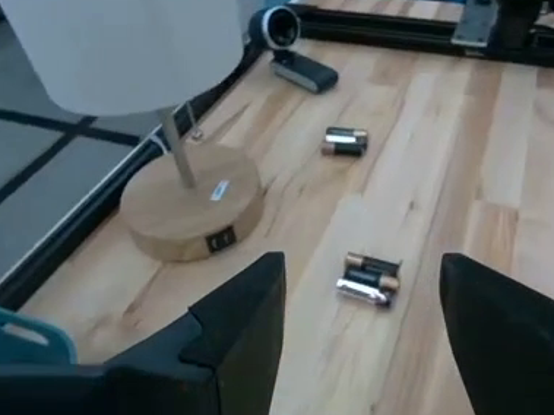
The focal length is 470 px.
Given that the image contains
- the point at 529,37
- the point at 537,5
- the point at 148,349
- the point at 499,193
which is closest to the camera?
the point at 148,349

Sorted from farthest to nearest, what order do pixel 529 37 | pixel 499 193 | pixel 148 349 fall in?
pixel 529 37 > pixel 499 193 > pixel 148 349

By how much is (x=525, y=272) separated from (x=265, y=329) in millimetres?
384

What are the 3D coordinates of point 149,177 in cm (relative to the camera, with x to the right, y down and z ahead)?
(-13.0, -3.1, 50.2)

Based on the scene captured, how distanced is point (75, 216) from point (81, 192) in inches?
59.73

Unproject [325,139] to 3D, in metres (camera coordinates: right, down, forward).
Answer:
(0.057, -0.079, 0.548)

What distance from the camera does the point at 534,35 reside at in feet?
2.123

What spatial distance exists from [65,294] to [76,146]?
185.0 cm

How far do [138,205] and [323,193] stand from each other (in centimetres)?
18.7

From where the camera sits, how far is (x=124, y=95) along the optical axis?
1.064ft

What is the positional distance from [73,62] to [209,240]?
0.193m

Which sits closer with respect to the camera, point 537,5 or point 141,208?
point 141,208

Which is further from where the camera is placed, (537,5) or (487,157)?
(537,5)

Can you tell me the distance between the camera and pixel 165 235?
1.451 ft

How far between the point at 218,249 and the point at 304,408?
17.0 cm

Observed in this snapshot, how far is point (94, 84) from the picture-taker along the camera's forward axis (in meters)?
0.321

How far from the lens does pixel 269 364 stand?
0.295 feet

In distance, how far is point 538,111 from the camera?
0.557 m

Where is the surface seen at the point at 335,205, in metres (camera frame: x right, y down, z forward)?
(0.061, -0.002, 0.488)

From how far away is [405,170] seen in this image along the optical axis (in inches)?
20.20

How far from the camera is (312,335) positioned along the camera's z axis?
385 mm

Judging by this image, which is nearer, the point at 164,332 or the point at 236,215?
the point at 164,332

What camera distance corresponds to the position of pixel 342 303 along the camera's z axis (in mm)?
402
